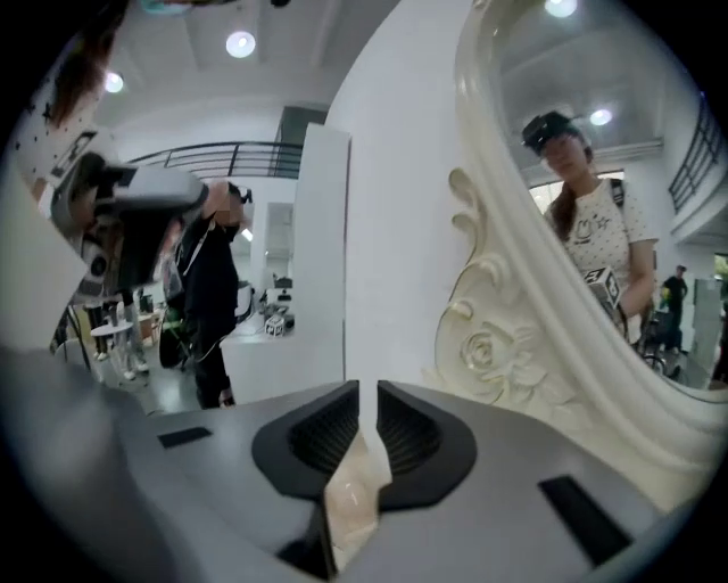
1. Compute the depth of point 255,157 in camera coordinates.
93.7 in
2. Okay, the carved rose near 496,353 versus point 462,331: which one's closer to the camera?
the carved rose near 496,353
3. Taking 5 in as the threshold, is point 455,349 beyond it from the camera?
yes
4. Tell me the distance from the viewpoint to point 364,303.
24.9 in
5. How far does point 437,335 lie from the point of view of this shot?
9.5 in
6. What's the spatial distance between the carved rose near 496,353 and point 437,335?
3.7 in
7. How far from the camera would you say point 279,155 is?
100.3 in
8. How far is point 267,349 from where the picture was taken?
28.9 in
